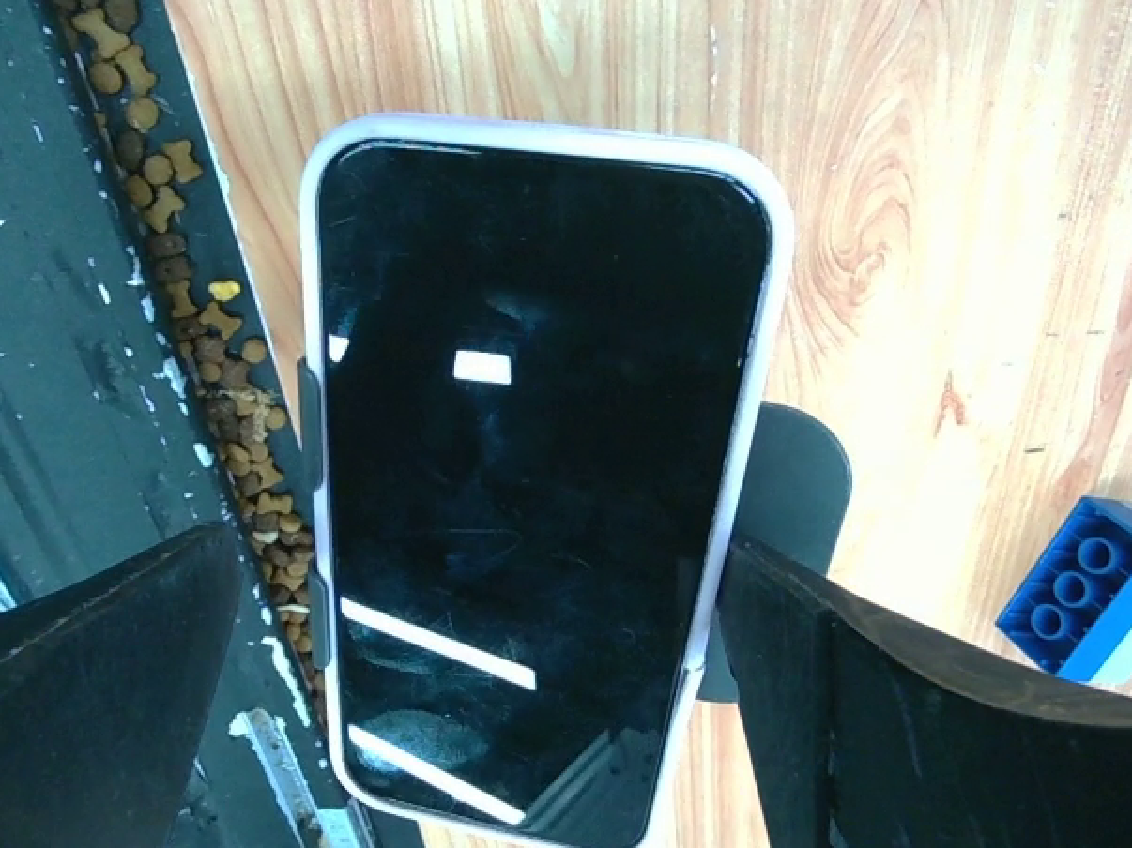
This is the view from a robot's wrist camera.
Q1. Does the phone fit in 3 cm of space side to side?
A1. No.

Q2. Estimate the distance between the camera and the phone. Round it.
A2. Roughly 12 cm.

